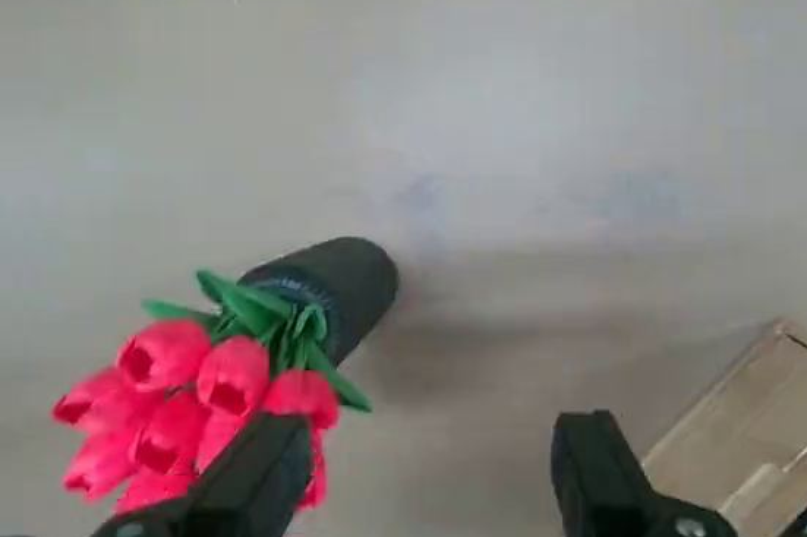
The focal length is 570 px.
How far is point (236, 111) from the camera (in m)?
0.58
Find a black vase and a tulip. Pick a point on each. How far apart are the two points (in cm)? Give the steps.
Black vase: at (346, 274), depth ≈ 45.0 cm
Tulip: at (161, 357), depth ≈ 26.0 cm
Gap in the image plane ≈ 5.2 cm
Depth gap = 45.0 - 26.0 = 19.0 cm
Distance = sqrt(gap in the image plane^2 + depth gap^2) = sqrt(5.2^2 + 19.0^2) = 19.7 cm
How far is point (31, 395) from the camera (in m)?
0.64
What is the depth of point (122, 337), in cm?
62.2
